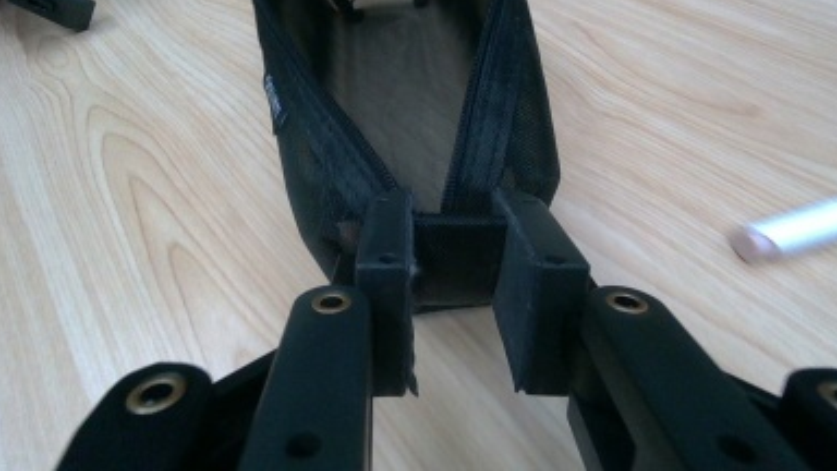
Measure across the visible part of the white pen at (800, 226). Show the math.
Physical span ≈ 1.4 cm
Edges: (796, 209), (807, 249)
Apparent span = √((807 − 796)² + (249 − 209)²) = 41 px
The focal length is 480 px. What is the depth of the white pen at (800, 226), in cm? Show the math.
Distance from the camera = focal length × physical span ÷ apparent span = 480 × 1.4 ÷ 41 = 16.4 cm
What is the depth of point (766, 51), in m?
0.225
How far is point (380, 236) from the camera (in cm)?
8.4
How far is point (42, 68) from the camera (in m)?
0.278
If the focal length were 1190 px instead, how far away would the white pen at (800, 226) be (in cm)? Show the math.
Distance from the camera = focal length × physical span ÷ apparent span = 1190 × 1.4 ÷ 41 = 40.6 cm
